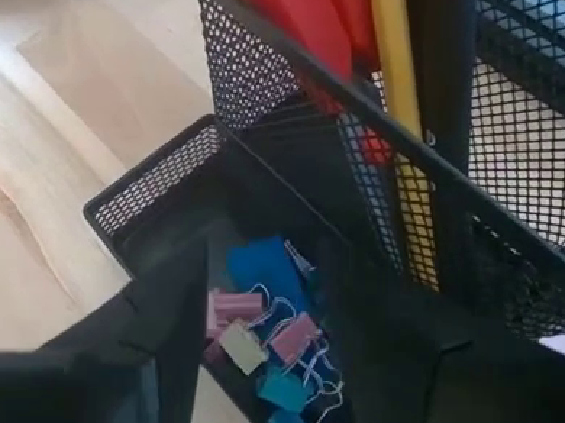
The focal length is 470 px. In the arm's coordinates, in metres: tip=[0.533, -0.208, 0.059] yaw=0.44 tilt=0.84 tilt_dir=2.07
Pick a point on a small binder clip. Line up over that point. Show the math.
Small binder clip: pixel (294, 336)
Spot straight below the gripper: (267, 313)
Error right in the picture ~ 0.009 m
Error up in the picture ~ -0.007 m
Picture right, in the arm's axes = (cos(yaw), sin(yaw)) = (cos(0.44), sin(0.44)) = (0.905, 0.426)
Picture up, in the arm's axes = (-sin(yaw), cos(yaw)) = (-0.426, 0.905)
Move = error right * picture right + error up * picture up = 0.009 * (0.905, 0.426) + (-0.007) * (-0.426, 0.905) = (0.011, -0.003) m
New position = tip + move = (0.533, -0.208) + (0.011, -0.003) = (0.544, -0.211) m
Distance to move = sqrt(0.011**2 + (-0.003)**2) = 0.011 m
Lined up to begin with (within 0.02 m)? 0.011 < 0.02, so yes
